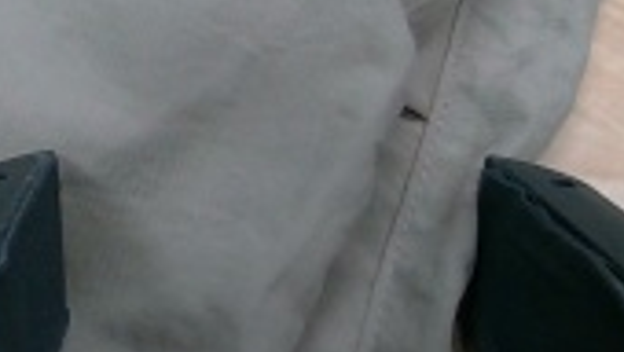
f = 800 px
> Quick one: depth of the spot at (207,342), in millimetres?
approximately 94 millimetres
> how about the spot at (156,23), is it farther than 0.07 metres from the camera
yes
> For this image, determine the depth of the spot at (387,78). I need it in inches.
approximately 4.4 inches
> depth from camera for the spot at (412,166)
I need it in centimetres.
approximately 10.6 centimetres
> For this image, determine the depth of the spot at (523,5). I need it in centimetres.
approximately 12.2 centimetres
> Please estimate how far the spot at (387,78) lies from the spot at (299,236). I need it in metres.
approximately 0.027 metres
